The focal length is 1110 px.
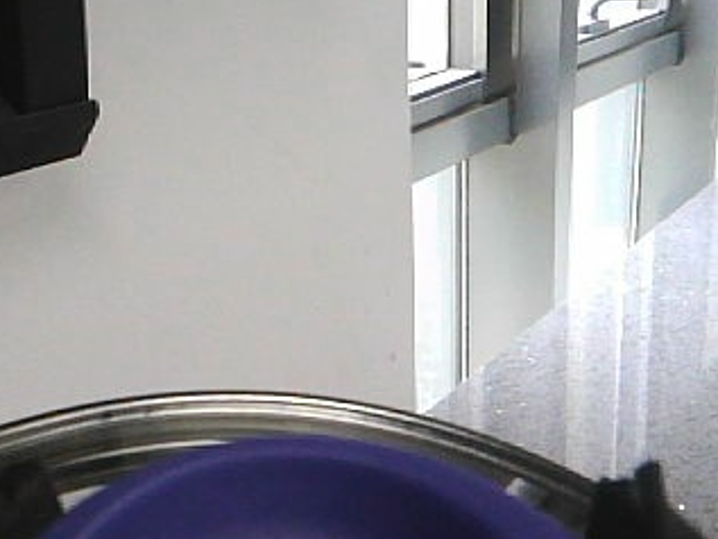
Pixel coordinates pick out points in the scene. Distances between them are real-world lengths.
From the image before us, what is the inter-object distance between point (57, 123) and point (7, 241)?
9.5 cm

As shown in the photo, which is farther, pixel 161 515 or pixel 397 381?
pixel 397 381

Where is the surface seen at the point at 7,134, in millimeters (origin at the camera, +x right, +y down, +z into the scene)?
(-127, -49, 400)

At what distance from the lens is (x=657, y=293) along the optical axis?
3.654ft

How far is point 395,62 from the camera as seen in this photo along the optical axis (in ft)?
2.476

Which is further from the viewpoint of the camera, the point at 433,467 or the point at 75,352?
the point at 75,352

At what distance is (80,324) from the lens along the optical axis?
542 millimetres

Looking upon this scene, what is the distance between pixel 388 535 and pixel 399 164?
68.4cm

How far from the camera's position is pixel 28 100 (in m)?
0.406

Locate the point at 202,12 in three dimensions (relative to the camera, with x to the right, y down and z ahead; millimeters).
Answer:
(-82, -135, 578)

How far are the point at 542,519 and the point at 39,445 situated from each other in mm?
97

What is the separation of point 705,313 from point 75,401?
0.690 m

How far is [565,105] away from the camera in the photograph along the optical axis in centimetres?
169.4

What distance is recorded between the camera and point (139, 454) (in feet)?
0.593

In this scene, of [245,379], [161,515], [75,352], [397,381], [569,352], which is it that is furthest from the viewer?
[569,352]

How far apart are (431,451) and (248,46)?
46.5 centimetres

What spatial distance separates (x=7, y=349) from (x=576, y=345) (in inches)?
23.96

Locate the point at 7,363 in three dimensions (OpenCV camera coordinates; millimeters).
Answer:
(-160, 43, 507)

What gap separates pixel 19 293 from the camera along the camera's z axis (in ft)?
1.660

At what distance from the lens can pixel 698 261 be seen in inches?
47.13

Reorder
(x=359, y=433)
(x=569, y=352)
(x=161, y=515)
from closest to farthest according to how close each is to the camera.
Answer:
(x=161, y=515) → (x=359, y=433) → (x=569, y=352)

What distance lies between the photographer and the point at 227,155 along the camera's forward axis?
619mm
